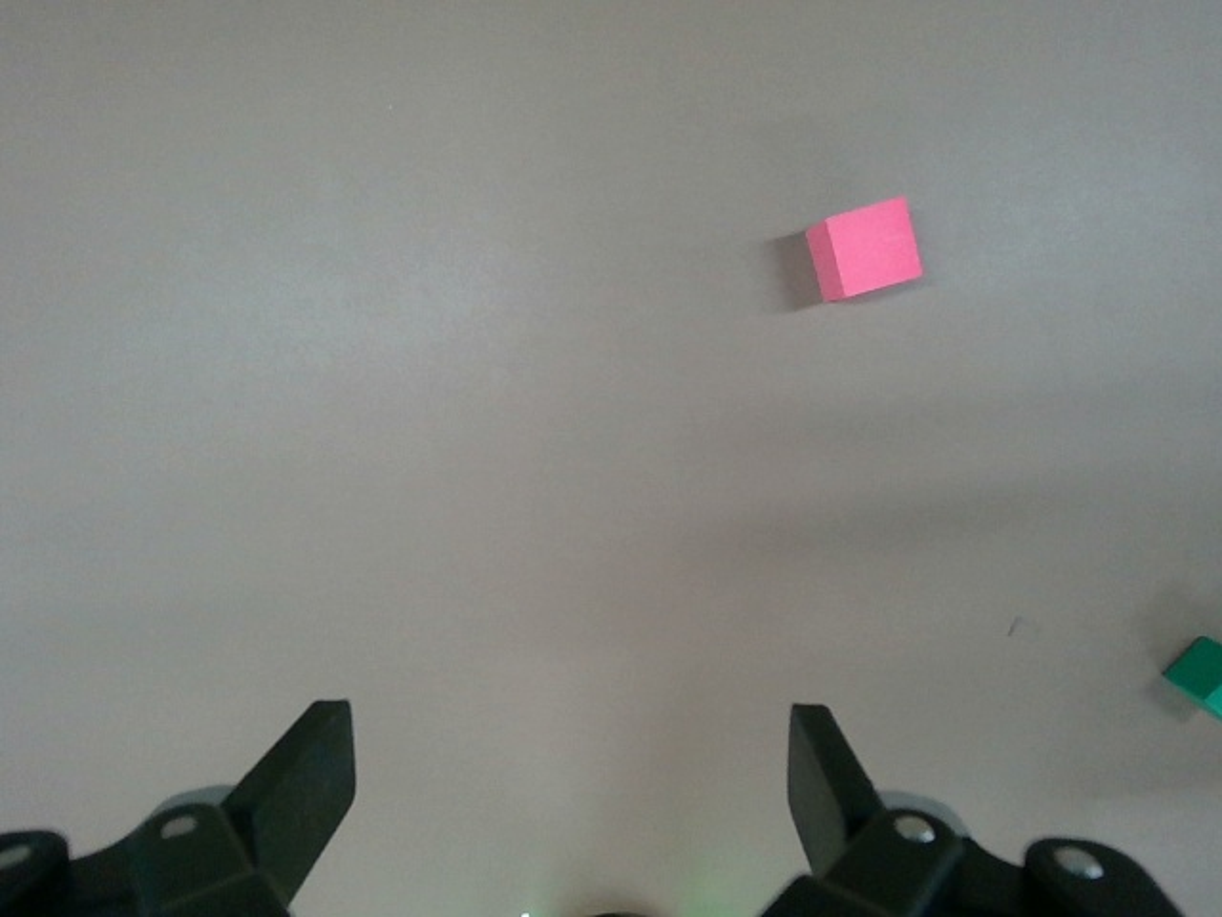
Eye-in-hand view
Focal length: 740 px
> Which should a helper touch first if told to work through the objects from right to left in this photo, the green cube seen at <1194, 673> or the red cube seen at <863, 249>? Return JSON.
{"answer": "the green cube"}
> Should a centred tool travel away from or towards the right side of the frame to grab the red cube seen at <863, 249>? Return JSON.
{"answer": "towards"}
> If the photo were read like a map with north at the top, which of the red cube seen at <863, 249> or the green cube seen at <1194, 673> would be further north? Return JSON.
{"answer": "the red cube"}
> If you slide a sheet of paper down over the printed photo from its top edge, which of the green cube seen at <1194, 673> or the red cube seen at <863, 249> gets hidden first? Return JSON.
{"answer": "the red cube"}
